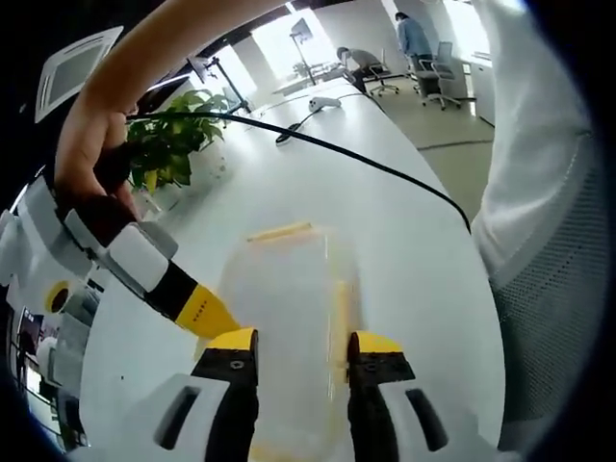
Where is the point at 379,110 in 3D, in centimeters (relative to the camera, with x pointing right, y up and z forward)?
(21.4, 36.5, 47.0)

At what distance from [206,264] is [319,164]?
28.0cm

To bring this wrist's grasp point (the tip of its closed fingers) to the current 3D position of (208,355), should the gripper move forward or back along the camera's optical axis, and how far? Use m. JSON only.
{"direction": "back", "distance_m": 0.049}

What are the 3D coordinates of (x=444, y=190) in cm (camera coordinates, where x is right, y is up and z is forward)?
(18.3, 6.3, 21.7)

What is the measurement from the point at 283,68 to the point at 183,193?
4207 mm

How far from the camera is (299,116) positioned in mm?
699

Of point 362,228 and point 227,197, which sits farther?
point 227,197

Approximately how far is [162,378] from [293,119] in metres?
0.866

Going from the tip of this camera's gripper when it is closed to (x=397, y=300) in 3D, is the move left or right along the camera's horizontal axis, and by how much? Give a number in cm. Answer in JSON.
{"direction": "right", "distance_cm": 8.8}

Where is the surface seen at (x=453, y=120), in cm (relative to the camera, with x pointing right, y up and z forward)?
(173.6, 136.4, 159.4)

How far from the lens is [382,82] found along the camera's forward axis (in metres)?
2.852

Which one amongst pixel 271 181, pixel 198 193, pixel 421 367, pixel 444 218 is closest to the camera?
pixel 421 367

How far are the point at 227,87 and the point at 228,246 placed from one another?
7.440 ft

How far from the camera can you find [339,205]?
0.916 ft

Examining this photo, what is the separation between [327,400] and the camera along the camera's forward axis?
131 mm

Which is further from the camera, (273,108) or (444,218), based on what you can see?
(273,108)

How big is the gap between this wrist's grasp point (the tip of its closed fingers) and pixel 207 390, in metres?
0.080

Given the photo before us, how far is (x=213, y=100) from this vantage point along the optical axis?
0.472 m

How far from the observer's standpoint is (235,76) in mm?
3342

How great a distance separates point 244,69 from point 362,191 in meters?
4.991

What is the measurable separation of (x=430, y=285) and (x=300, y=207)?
21.6cm

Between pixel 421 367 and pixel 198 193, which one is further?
pixel 198 193

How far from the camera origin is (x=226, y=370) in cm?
6.8

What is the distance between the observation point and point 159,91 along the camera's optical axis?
133.82 inches

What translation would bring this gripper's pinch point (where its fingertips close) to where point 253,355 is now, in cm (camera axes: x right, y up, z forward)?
(-2.2, -0.6, -4.0)

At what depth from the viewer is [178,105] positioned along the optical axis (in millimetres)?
387

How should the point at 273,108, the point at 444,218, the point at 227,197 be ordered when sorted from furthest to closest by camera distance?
the point at 273,108, the point at 227,197, the point at 444,218
